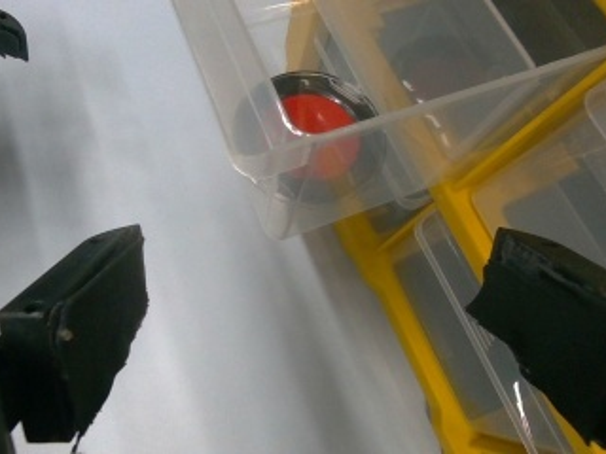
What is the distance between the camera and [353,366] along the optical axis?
266mm

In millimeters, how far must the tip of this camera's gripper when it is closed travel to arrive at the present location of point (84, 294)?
60

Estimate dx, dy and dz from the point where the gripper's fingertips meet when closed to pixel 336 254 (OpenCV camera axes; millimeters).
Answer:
(22, 13, 177)

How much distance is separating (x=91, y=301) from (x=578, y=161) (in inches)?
5.43

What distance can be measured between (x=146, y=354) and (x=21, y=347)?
204 mm

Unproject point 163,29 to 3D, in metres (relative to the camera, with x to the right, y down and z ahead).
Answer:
(-0.115, -0.163, 0.330)

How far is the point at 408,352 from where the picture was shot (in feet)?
0.854

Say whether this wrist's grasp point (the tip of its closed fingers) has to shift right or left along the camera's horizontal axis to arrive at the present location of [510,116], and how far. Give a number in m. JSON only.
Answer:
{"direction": "right", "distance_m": 0.060}

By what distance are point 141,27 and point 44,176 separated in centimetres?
14.8

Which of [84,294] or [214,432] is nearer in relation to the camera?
[84,294]

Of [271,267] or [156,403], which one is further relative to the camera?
[271,267]

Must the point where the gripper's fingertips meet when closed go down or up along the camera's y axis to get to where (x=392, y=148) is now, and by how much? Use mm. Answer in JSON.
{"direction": "up", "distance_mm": 27}

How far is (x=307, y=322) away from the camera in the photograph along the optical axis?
270 mm

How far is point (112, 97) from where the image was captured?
30.0cm

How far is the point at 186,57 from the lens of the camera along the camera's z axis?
0.324 m

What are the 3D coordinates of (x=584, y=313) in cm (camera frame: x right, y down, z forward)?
(4.7, 1.4, 7.2)

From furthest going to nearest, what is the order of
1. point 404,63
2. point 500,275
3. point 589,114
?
point 404,63, point 589,114, point 500,275

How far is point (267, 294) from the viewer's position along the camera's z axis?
27.2 cm

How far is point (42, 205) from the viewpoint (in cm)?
26.4

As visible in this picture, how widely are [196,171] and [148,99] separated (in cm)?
7.1

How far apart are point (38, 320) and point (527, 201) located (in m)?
0.153

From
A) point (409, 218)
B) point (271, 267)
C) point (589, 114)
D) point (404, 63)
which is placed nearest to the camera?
point (589, 114)

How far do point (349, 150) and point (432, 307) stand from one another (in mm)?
157

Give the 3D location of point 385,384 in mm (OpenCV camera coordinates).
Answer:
(52, 101, 266)

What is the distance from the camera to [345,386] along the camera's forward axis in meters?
0.261

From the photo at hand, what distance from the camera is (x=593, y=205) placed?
0.424 feet
